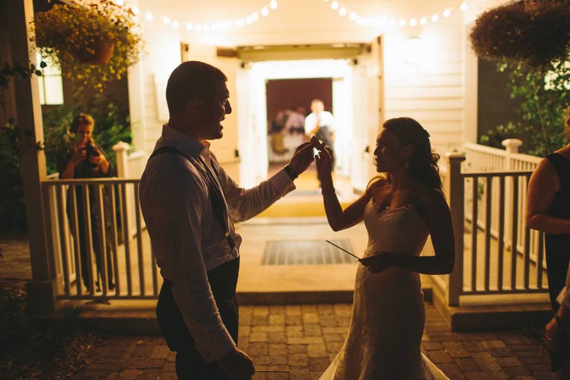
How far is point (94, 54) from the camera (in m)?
4.781
